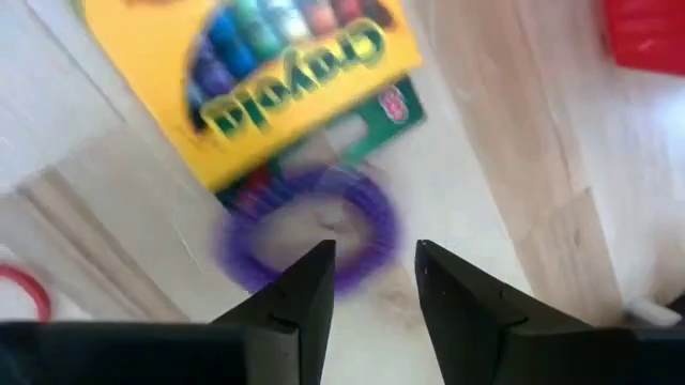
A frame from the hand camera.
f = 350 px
(1) How should the TCP move vertically in its camera image, up or down, to point straight at the purple coil at pixel (346, 185)?
Solution: Up
(2) How big is the sideways gap from the hand to the red basket at pixel (645, 21), and which way?
Solution: Right by 90 mm
(3) in my own camera frame should I move up or down so I'm pointing straight at the red basket at pixel (645, 21)
Solution: Up
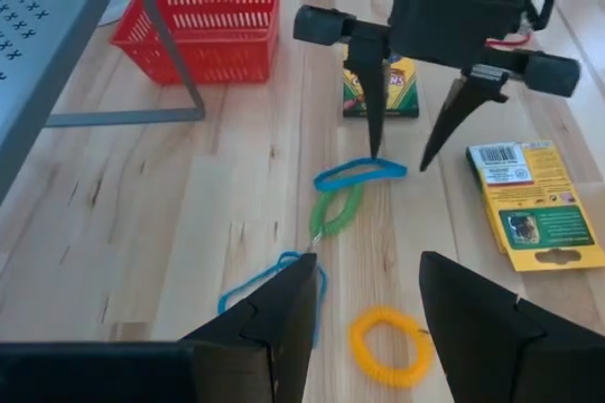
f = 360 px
(4) How should the TCP move vertically in its camera image, up or down, to point straight at the red basket at pixel (223, 29)?
Solution: Up
(5) How big is the sideways gap from the hand to the yellow spiral coil at pixel (396, 376), and which way?
Solution: Right by 25 mm
(6) in my own camera frame should I move up or down so I'm pointing straight at the yellow spiral coil at pixel (396, 376)
Solution: Down
